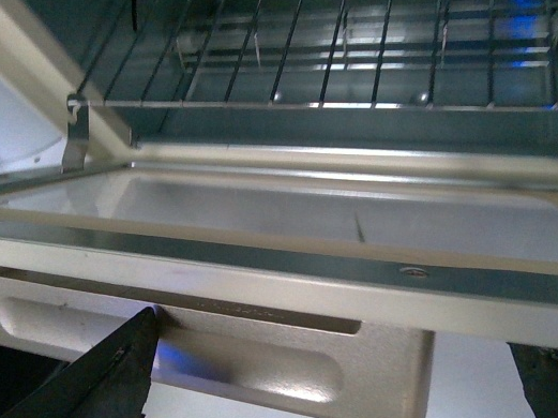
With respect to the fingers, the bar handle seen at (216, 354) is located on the left.
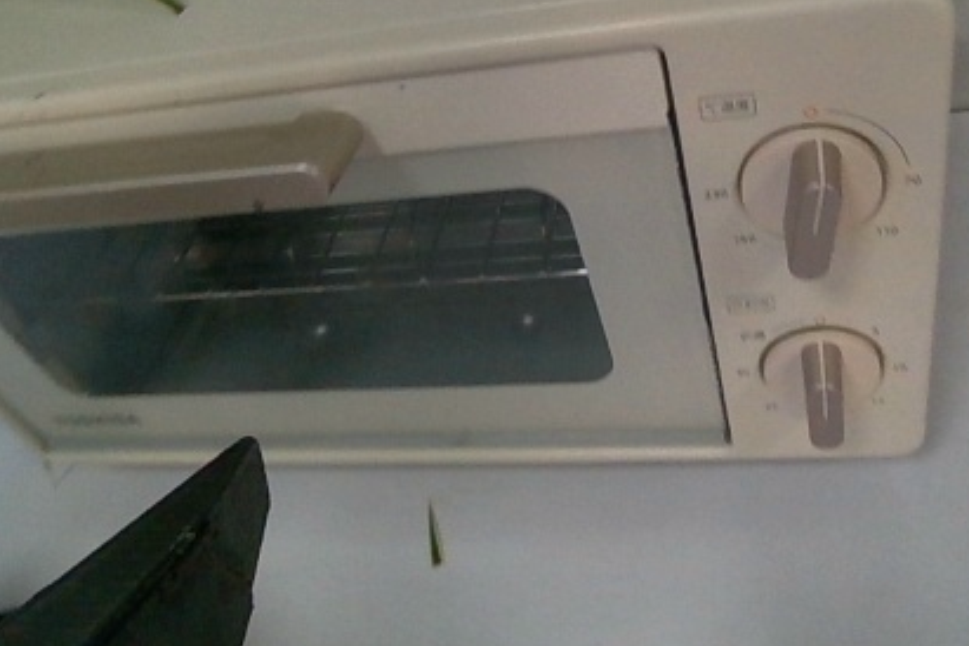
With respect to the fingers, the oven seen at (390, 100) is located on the left.
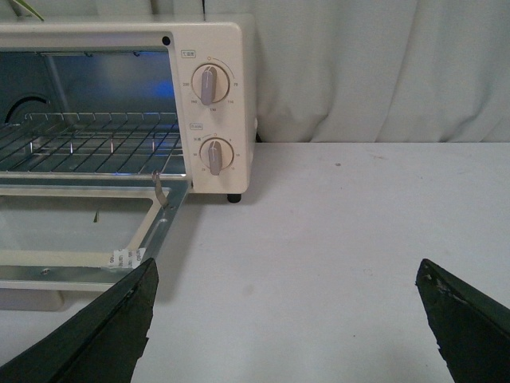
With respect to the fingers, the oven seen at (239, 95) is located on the left.
